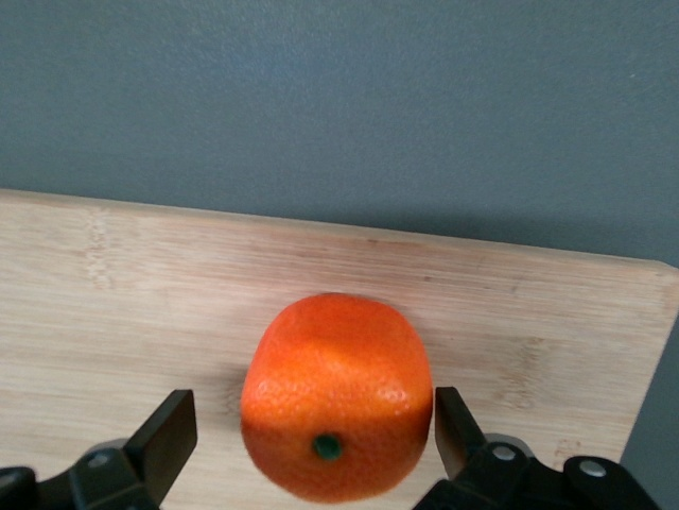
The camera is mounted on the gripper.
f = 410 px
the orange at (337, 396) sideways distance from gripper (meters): right by 0.01
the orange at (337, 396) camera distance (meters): 0.12
